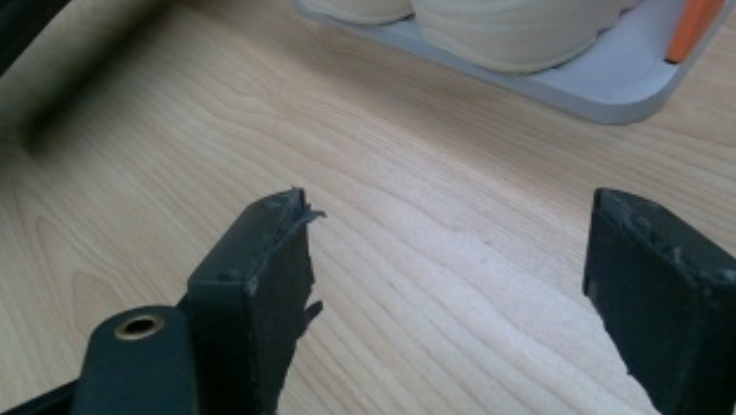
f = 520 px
[request] Which has the lower depth value, pixel (338, 200) or pixel (305, 283)?
[reply] pixel (305, 283)
[request] I'd like the distance from the camera to pixel (198, 226). (in centimetres) Digits only.
[reply] 25.8
[request] camera to pixel (559, 186) distance pls
(in centimetres) Digits only.
[reply] 20.1
[request] What is the distance between pixel (305, 283) and pixel (559, 186), measured point to point, in centimetres? Digits only.
[reply] 13.8
